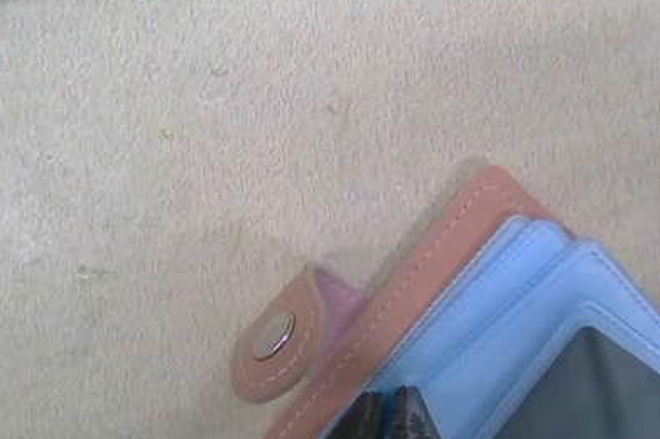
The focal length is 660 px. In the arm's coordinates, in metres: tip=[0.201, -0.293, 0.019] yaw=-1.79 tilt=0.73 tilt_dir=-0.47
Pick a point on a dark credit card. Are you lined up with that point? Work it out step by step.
Dark credit card: at (618, 429)
Spot straight below the gripper: (380, 392)
Offset right in the picture ≈ 0.054 m
Offset up in the picture ≈ -0.008 m
Picture right, in the arm's axes = (cos(yaw), sin(yaw)) = (cos(-1.79), sin(-1.79)) = (-0.217, -0.976)
Picture up, in the arm's axes = (-sin(yaw), cos(yaw)) = (0.976, -0.217)
Move = offset right × picture right + offset up × picture up = 0.054 × (-0.217, -0.976) + (-0.008) × (0.976, -0.217) = (-0.020, -0.051) m
Target = tip + move = (0.201, -0.293) + (-0.020, -0.051) = (0.181, -0.344) m
Distance to move = √((-0.020)² + (-0.051)²) = 0.055 m
Lined up (within 0.02 m)? 0.055 ≥ 0.02, so no
